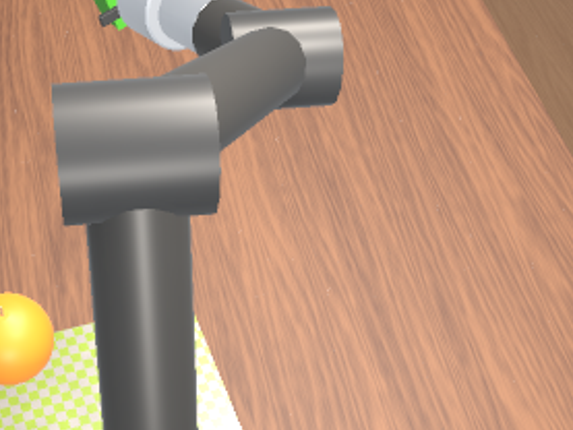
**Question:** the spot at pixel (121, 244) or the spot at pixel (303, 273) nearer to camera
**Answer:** The spot at pixel (121, 244).

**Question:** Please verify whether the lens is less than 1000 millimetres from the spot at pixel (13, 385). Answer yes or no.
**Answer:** Yes.

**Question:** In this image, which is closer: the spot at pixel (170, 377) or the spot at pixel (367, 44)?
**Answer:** The spot at pixel (170, 377).

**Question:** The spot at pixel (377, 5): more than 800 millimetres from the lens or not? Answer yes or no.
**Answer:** Yes.

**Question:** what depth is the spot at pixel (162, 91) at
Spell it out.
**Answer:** Three hundred seventy-nine millimetres.

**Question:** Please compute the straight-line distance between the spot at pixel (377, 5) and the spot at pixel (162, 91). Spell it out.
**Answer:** Seven hundred sixty-five millimetres.

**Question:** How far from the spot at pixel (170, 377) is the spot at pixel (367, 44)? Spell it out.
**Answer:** Seven hundred ten millimetres.

